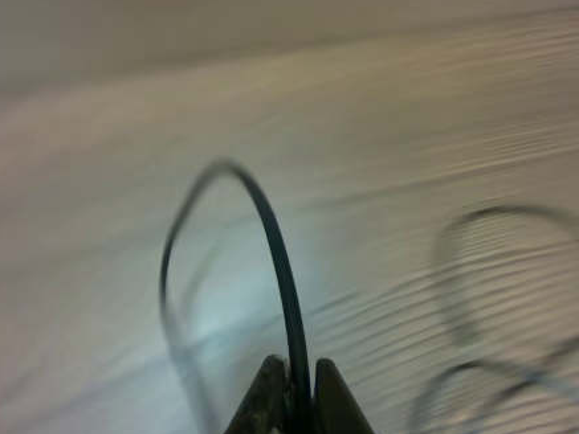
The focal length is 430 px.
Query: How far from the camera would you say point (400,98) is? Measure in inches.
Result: 16.9 inches
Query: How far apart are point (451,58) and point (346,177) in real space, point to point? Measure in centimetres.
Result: 18.4 centimetres
